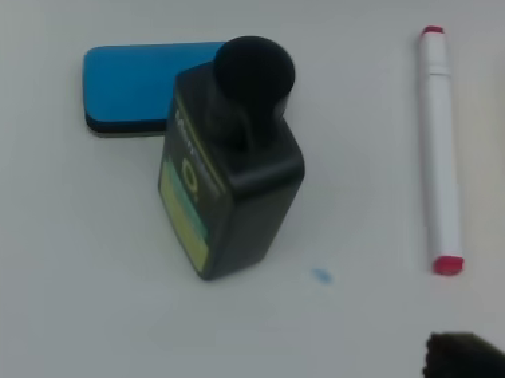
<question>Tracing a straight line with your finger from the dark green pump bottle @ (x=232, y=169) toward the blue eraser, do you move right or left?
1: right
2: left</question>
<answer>2</answer>
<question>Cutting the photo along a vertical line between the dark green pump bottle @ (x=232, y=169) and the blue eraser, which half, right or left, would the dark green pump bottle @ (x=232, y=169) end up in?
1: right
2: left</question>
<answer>1</answer>
